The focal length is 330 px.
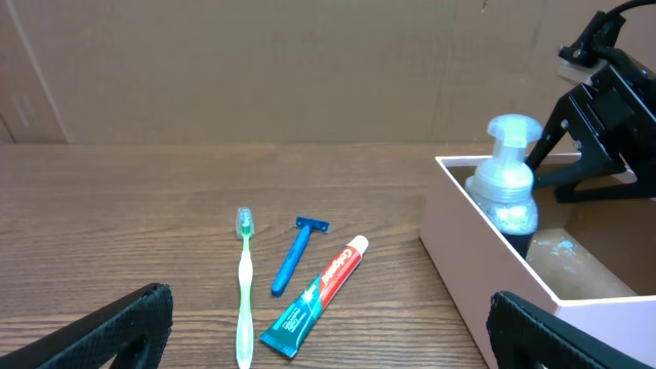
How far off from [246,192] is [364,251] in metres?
0.193

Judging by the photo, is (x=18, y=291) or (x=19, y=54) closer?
(x=18, y=291)

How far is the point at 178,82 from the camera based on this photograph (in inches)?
21.23

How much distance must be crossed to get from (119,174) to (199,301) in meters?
0.305

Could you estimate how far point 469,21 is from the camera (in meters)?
0.516

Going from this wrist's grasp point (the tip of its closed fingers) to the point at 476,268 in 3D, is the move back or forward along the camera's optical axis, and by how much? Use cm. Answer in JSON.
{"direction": "forward", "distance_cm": 17.2}

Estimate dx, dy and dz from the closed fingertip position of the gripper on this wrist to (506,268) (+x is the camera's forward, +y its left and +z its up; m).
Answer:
(0.131, -0.123, -0.022)

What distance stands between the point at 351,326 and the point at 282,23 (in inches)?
17.13

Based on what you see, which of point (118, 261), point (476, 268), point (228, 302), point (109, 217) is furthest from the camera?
point (109, 217)

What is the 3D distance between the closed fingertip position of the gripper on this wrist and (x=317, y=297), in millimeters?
207

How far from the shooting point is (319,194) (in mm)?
466

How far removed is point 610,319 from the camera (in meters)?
0.190

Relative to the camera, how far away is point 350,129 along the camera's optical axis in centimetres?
60.4

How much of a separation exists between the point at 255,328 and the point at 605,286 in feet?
1.110

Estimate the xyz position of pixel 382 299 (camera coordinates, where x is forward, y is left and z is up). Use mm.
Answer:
(310, -50, -106)

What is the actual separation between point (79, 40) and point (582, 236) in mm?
731

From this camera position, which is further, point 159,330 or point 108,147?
point 108,147

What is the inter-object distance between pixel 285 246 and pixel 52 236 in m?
0.267

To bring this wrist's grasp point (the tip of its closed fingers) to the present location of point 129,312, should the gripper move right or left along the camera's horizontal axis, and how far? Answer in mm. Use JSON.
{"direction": "left", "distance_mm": 45}

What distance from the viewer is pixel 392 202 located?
1.481ft

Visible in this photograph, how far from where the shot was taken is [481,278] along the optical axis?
0.851 ft

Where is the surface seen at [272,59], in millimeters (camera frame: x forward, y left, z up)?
(529, 90, 201)

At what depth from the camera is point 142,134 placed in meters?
0.585

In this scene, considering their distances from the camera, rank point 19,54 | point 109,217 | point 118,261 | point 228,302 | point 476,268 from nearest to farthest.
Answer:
1. point 476,268
2. point 228,302
3. point 118,261
4. point 109,217
5. point 19,54

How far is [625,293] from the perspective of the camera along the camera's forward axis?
1.044ft

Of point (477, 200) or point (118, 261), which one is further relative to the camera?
point (118, 261)

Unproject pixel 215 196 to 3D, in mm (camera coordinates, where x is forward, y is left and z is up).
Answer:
(455, 154, -14)
